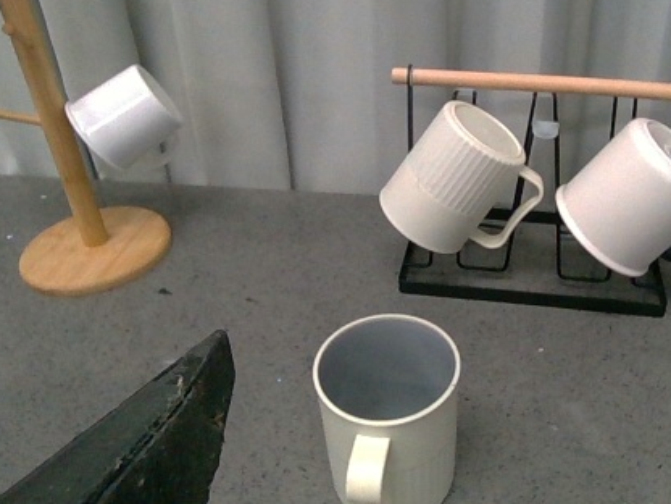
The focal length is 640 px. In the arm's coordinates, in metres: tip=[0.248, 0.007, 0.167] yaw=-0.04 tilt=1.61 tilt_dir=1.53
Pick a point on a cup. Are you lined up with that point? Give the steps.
Cup: at (389, 430)
Spot straight below the gripper: below the image
Error right in the image ≈ -0.034 m
Error up in the image ≈ 0.153 m
Image right, in the arm's axes = (cos(yaw), sin(yaw)) = (cos(-0.04), sin(-0.04)) = (0.999, -0.040)
Image up, in the arm's axes = (-sin(yaw), cos(yaw)) = (0.040, 0.999)
Move = error right × image right + error up × image up = -0.034 × (0.999, -0.040) + 0.153 × (0.040, 0.999) = (-0.028, 0.154) m
New position = tip + move = (0.248, 0.007) + (-0.028, 0.154) = (0.220, 0.161) m
Length of the move = √((-0.028)² + 0.154²) = 0.157 m
Lined up (within 0.02 m)? 0.157 ≥ 0.02, so no
